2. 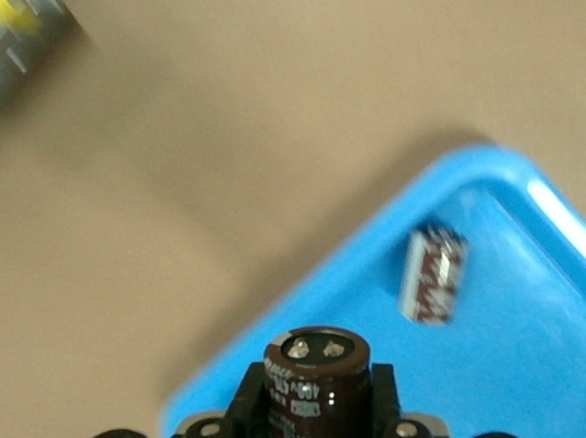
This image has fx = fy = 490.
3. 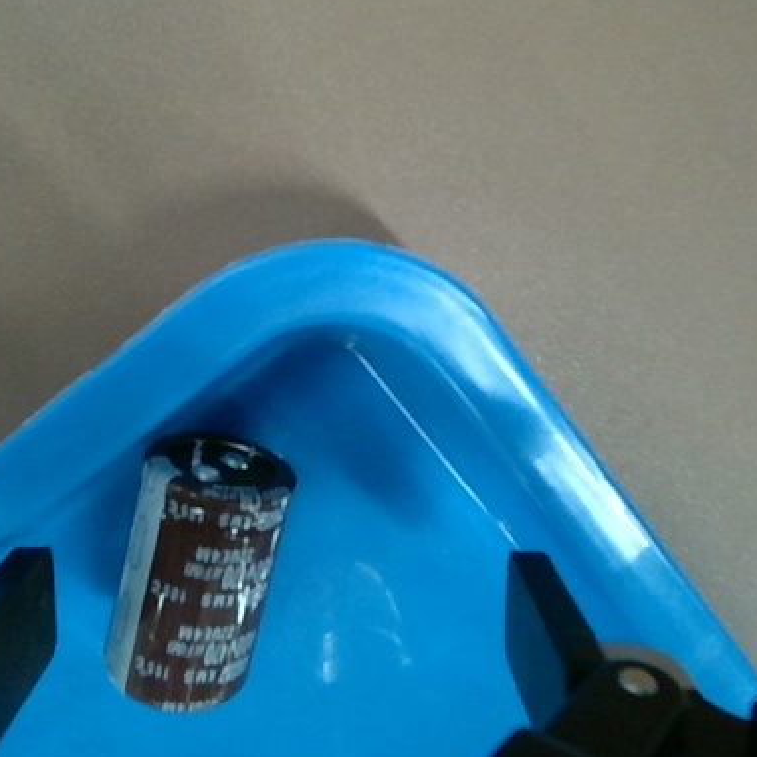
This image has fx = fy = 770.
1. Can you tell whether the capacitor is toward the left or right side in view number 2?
Right
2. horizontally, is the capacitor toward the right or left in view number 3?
Left
